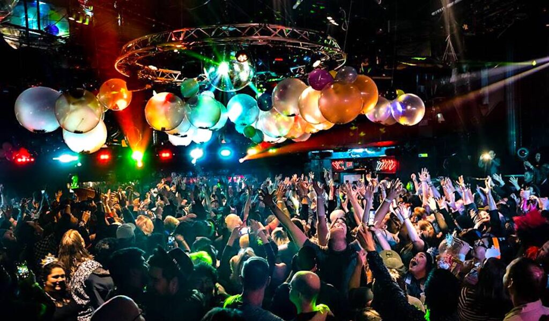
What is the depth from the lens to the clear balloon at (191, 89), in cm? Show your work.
Edges: (190, 78), (190, 98)
Actual size across the view ≈ 21.5 cm
Apparent size = 98 - 78 = 20 px
Focal length ≈ 420 px
Distance from the camera = focal length · actual size / apparent size = 420 · 21.5 / 20 = 451.5 cm
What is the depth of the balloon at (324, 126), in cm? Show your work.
Edges: (314, 128), (334, 123)
Actual size across the view ≈ 22.5 cm
Apparent size = √((334 - 314)² + (128 - 123)²) = 21 px
Distance from the camera = focal length · actual size / apparent size = 420 · 22.5 / 21 = 450.0 cm
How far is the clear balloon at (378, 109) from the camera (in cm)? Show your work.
Edges: (389, 100), (372, 121)
Actual size across the view ≈ 31.8 cm
Apparent size = √((389 - 372)² + (121 - 100)²) = 27 px
Distance from the camera = focal length · actual size / apparent size = 420 · 31.8 / 27 = 494.7 cm
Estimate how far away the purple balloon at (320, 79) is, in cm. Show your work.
Edges: (309, 85), (328, 71)
Actual size across the view ≈ 21.3 cm
Apparent size = √((328 - 309)² + (85 - 71)²) = 24 px
Distance from the camera = focal length · actual size / apparent size = 420 · 21.3 / 24 = 372.8 cm
